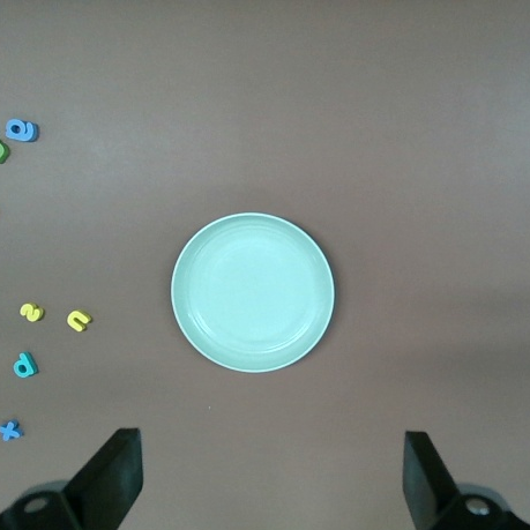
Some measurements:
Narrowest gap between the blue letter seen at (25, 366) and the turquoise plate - 21.2 centimeters
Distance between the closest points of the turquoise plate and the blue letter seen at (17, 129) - 22.5 centimeters
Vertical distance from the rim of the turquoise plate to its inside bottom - 2.0 centimeters
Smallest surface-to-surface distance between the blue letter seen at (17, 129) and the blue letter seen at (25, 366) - 26.9 centimeters
